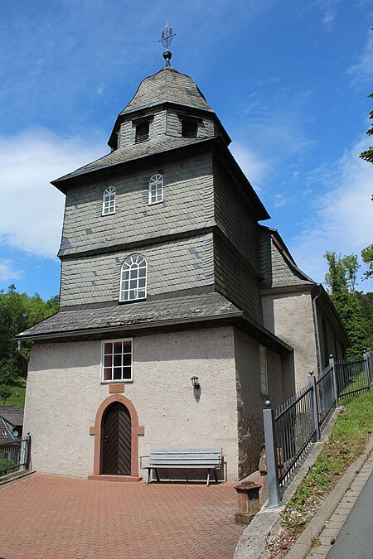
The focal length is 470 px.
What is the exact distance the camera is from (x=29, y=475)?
44.3 ft

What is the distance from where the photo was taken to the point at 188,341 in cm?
1295

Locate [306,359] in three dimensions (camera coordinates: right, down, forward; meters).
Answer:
(4.39, 2.91, 17.27)

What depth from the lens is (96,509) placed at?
9141 mm

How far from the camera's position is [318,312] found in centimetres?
1995

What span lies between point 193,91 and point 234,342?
506 inches

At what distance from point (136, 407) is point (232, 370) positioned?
2953 millimetres

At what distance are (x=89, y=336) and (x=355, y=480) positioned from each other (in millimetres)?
9106

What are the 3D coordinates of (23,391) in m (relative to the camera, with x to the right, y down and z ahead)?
(-20.13, 13.83, 58.25)

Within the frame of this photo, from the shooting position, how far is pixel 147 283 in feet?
50.3

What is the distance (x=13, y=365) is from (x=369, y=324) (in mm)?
47063

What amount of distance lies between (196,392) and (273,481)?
19.6ft

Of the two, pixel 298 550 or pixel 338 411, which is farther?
pixel 338 411

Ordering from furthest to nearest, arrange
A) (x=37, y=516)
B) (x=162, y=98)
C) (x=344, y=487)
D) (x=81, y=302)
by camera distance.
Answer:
1. (x=162, y=98)
2. (x=81, y=302)
3. (x=37, y=516)
4. (x=344, y=487)

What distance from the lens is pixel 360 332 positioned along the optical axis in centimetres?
3641

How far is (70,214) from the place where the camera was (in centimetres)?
1786

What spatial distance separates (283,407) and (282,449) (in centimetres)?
81

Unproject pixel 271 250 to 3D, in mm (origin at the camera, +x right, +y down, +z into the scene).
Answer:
(3579, -1222, 19859)

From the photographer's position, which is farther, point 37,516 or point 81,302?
point 81,302

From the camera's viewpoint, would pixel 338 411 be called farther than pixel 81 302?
No

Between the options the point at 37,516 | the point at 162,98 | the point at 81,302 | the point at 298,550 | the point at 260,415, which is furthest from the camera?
the point at 162,98

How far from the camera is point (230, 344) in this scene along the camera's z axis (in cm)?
1241

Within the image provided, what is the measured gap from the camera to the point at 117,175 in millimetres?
17281
